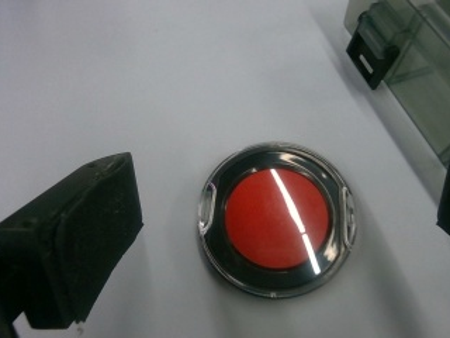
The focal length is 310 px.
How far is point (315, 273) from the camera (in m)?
0.110
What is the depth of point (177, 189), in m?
0.130
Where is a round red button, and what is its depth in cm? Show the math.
Pixel: (276, 206)
Edge pixels: (225, 218), (328, 218)
Span in pixels = 328 - 225 = 103 px
Physical span: about 4.0 cm
Distance = focal length * physical span / span in pixels = 310 * 4.0 / 103 = 12.0 cm
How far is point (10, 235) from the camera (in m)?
0.052
